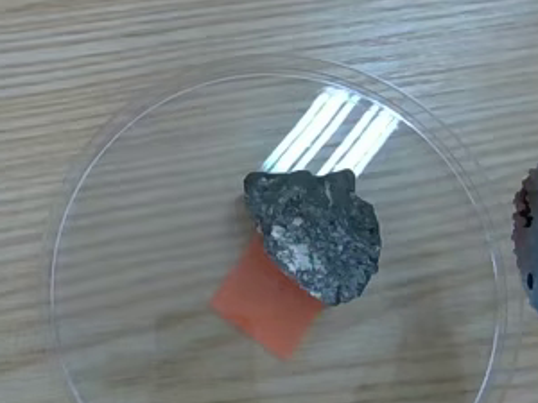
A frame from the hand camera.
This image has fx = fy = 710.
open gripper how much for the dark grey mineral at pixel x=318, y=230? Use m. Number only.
0.023
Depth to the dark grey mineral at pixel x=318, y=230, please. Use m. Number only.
0.140
